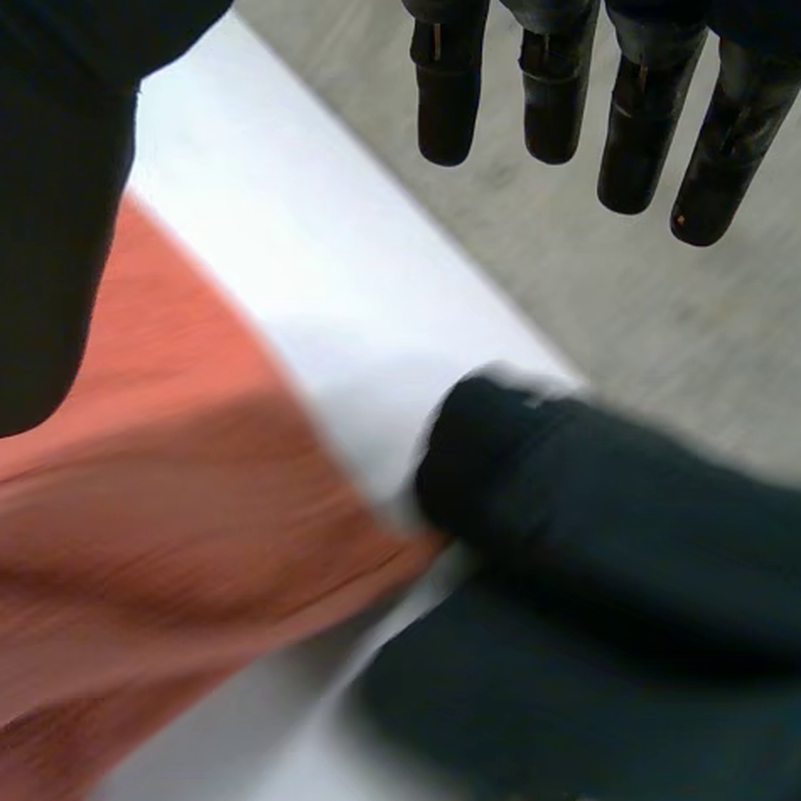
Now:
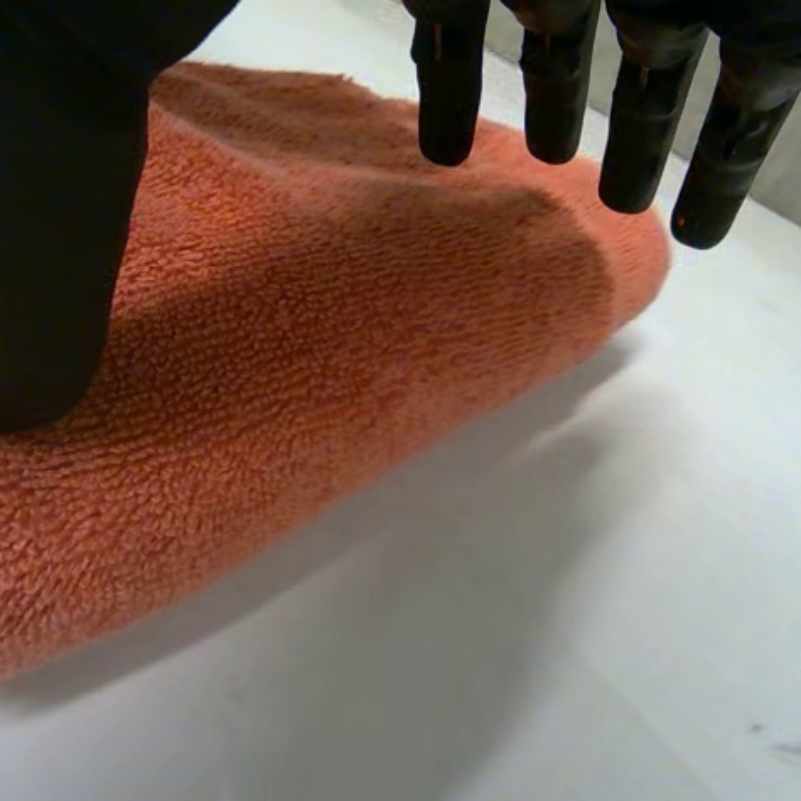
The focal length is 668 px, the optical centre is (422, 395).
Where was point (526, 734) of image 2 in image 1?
out of view
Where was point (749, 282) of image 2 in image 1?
[197, 125]
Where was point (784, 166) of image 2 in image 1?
[336, 65]
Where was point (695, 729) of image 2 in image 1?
out of view
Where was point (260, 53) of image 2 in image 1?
out of view
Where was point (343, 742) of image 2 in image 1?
out of view
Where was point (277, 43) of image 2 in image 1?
out of view
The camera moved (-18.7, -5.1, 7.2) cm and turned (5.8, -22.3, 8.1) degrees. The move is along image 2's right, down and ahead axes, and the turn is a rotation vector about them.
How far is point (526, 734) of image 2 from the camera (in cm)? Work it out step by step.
In image 1: out of view, so can't triangulate
Estimated depth ≈ 13.2 cm
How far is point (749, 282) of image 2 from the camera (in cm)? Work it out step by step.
In image 1: (197, 125)
Lens distortion: small
Corrected for the turn = (197, 125) rotated by (-5.8, 22.3, -8.1) degrees = (439, 228)
Parallax in x = 439 − 749 = -310 px
Pixels from centre = 439 − 422 = 17 px
Depth = (focal length × move right − pixels from centre × move ahead) / parallax = (668 × (-18.7) − 17 × 7.2) / (-310) = (-12491.6 − 122.4) / (-310) = -12614 / (-310) = 40.7 cm
